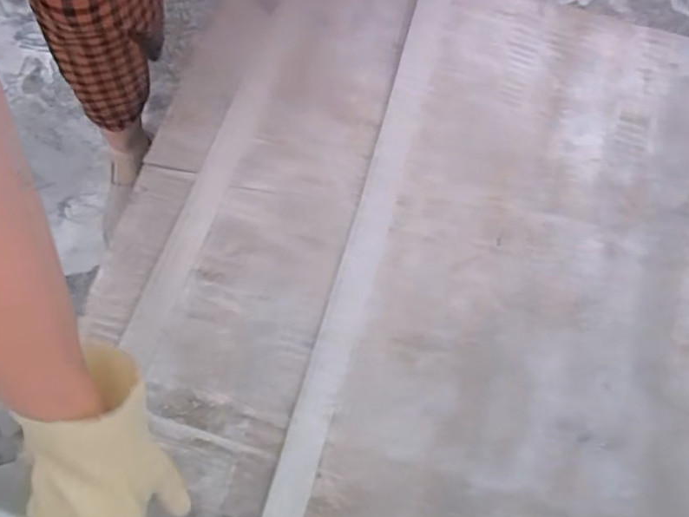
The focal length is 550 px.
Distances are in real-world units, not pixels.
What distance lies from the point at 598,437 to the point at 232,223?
42.4cm

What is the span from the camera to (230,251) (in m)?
0.587

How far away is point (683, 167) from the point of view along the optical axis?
60.7 centimetres

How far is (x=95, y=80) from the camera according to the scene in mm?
616

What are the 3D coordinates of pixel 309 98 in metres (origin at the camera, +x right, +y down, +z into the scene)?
(-0.041, -0.185, 0.642)

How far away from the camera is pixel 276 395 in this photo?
21.70 inches

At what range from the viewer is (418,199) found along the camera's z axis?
60.1 centimetres

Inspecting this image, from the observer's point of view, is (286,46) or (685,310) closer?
(685,310)

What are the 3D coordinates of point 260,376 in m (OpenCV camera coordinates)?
(-0.083, 0.117, 0.558)

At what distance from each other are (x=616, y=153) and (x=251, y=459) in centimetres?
51.0

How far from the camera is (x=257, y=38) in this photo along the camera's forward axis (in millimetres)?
674

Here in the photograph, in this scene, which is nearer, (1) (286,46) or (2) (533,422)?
(2) (533,422)

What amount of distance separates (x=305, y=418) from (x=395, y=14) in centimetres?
47.7

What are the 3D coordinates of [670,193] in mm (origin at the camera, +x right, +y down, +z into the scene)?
(360, -71, 602)

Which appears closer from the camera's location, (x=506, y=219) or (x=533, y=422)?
(x=533, y=422)

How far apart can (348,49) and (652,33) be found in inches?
14.33

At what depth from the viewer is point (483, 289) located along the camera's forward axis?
0.570 meters

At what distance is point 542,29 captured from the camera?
0.650 m

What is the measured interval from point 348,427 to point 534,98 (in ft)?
1.386

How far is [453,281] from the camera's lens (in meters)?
0.574

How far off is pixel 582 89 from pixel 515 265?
228 millimetres
